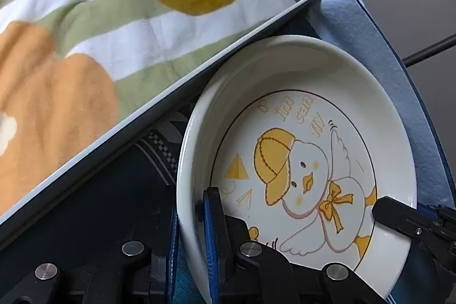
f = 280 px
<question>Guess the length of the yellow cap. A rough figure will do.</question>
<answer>42 mm</answer>
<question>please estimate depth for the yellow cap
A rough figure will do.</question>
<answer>145 mm</answer>
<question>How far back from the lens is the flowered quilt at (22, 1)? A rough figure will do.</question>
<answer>306 mm</answer>
